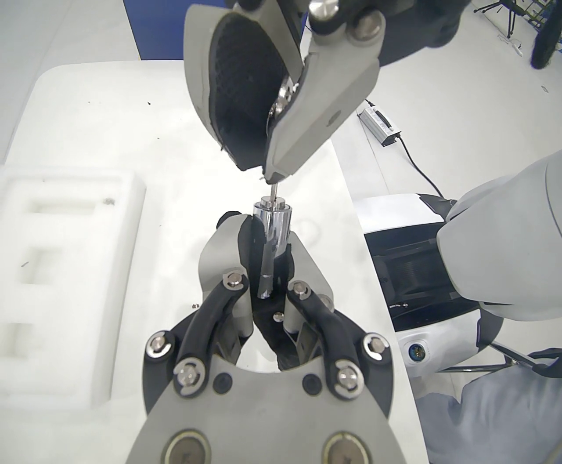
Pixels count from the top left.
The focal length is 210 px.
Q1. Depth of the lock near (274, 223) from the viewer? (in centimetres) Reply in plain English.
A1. The lock near (274, 223) sits 10.8 centimetres from the camera.

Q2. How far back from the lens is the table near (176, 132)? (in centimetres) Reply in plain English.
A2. Relative to the camera, the table near (176, 132) sits at a depth of 38.5 centimetres.

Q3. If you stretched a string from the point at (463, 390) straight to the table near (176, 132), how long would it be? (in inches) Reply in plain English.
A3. The 3D distance between the point at (463, 390) and the table near (176, 132) comes to 33.9 inches.

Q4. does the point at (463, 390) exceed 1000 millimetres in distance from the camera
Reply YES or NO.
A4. NO

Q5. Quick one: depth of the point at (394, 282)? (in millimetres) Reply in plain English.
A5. The range from the camera to the point at (394, 282) is 696 millimetres.

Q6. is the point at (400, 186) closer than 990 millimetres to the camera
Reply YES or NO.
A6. NO

